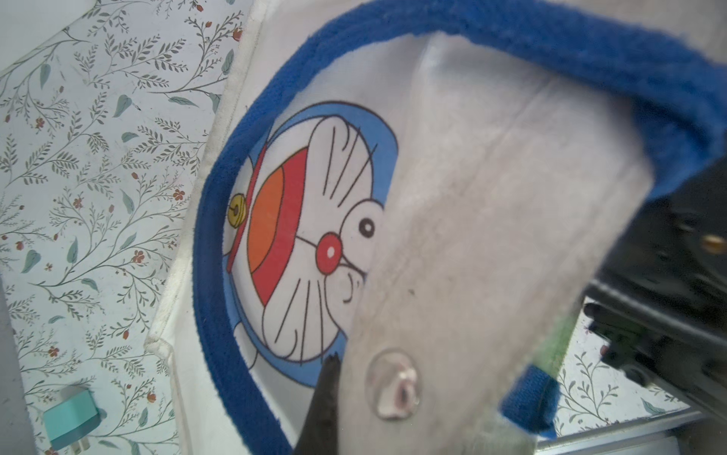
<question>Quick one: depth of the spot at pixel (193, 41) in cm?</question>
<answer>Approximately 31.5 cm.</answer>
<question>Let me know the depth of the spot at pixel (80, 127). Use cm.</question>
<answer>It's about 32.6 cm away.</answer>
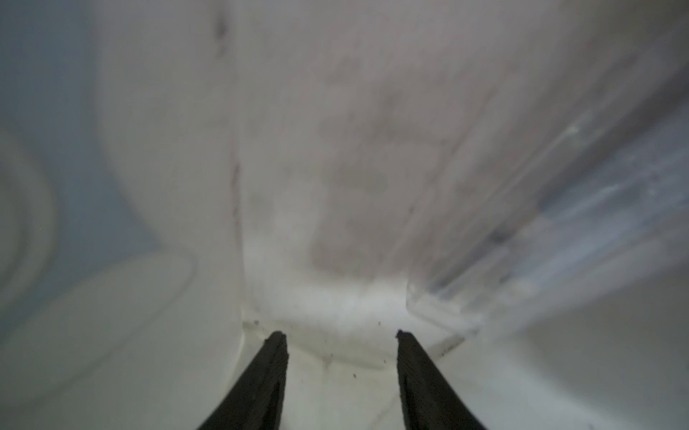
<question>Quick one: depth of the spot at pixel (413, 358) in cm?</question>
<answer>Approximately 7.9 cm.</answer>
<question>Let me know the depth of the spot at pixel (404, 357). Use cm.</question>
<answer>It's about 8.5 cm away.</answer>
